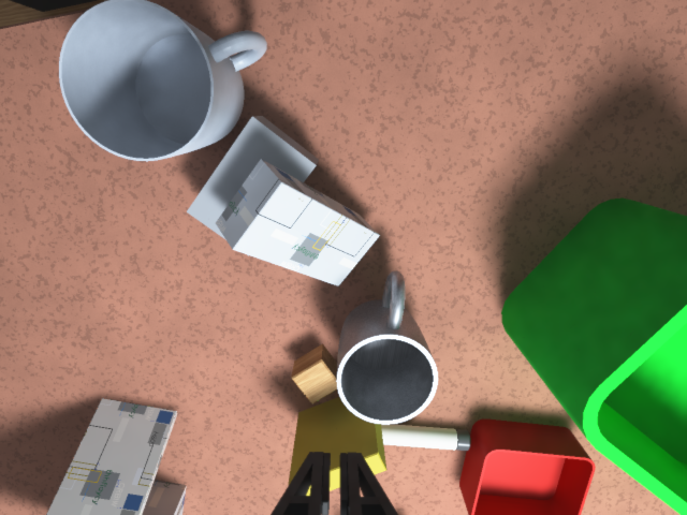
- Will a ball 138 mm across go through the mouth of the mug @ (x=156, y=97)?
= no
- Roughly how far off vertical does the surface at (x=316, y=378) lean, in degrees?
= 90
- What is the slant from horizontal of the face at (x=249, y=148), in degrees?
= 0
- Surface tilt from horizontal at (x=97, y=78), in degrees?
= 89
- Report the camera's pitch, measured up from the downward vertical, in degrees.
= 16
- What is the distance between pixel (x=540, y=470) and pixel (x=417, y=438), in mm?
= 127
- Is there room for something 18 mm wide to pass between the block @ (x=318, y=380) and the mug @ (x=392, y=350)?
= no
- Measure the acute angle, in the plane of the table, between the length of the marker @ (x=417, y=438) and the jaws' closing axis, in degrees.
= 4
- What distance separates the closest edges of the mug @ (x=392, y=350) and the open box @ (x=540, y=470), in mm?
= 88
